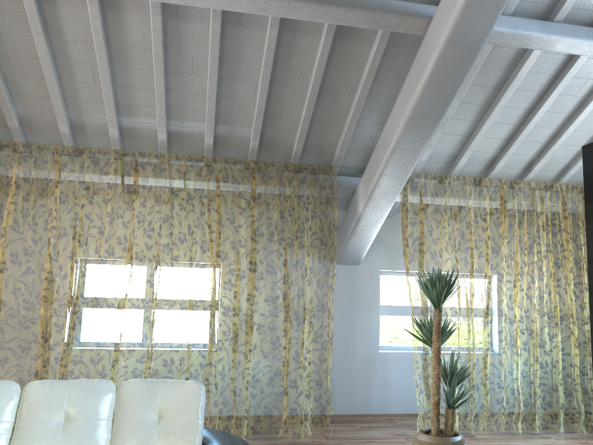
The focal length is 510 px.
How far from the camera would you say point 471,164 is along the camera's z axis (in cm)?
541

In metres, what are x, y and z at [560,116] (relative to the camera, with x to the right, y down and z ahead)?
(2.51, -1.01, 4.88)

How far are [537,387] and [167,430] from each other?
49.1 feet

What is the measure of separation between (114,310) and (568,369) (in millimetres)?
9813

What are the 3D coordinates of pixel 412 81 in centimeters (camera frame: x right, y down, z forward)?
(88, -107, 388)

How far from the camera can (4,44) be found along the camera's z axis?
12.8 feet

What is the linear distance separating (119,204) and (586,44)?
9039 millimetres

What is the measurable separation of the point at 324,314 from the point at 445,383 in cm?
643

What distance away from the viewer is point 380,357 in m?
5.82

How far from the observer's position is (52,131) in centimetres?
470

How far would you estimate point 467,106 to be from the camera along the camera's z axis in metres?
4.71

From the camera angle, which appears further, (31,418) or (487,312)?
(487,312)

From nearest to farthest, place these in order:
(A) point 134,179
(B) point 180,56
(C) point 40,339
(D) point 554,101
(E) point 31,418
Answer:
(E) point 31,418 < (B) point 180,56 < (D) point 554,101 < (C) point 40,339 < (A) point 134,179

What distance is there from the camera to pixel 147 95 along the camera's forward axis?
14.4 feet

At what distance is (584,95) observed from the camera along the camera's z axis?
4.68 meters

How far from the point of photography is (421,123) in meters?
4.04

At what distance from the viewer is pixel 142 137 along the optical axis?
4.81 m

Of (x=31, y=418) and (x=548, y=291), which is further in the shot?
(x=548, y=291)

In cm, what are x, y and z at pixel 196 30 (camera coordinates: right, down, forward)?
(-76, -146, 390)

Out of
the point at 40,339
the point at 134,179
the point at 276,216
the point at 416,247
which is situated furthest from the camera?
the point at 134,179

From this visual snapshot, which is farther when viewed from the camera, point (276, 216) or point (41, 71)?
point (276, 216)

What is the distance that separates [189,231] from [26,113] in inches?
224

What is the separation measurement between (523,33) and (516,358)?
7.75m
